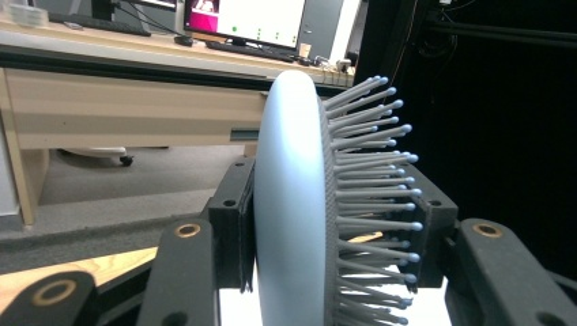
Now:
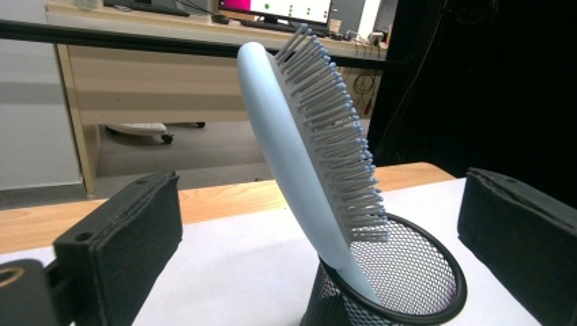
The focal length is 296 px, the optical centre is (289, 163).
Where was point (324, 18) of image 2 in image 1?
[293, 43]
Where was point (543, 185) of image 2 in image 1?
[503, 217]
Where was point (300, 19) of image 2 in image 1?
[269, 43]
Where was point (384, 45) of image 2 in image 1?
[352, 71]
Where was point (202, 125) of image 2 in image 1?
[165, 148]
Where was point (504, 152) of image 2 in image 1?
[466, 183]
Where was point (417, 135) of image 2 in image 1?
hidden
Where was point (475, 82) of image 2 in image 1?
[438, 112]
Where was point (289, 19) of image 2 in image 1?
[257, 42]
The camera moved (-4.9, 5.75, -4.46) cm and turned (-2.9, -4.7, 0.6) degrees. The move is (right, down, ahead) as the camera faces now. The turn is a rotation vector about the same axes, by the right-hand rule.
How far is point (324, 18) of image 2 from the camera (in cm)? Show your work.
Match in image 1: (293, 43)
Lens distortion: small
Corrected for the turn = (293, 43) rotated by (2.9, 4.7, -0.6) degrees = (316, 24)
Disparity in x = 316 - 324 = -8 px, too small to triangulate
Estimated depth ≈ 165.2 cm
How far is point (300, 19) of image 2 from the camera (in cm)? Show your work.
Match in image 1: (269, 43)
Lens distortion: small
Corrected for the turn = (269, 43) rotated by (2.9, 4.7, -0.6) degrees = (292, 26)
Disparity in x = 292 - 300 = -8 px, too small to triangulate
Estimated depth ≈ 160.9 cm
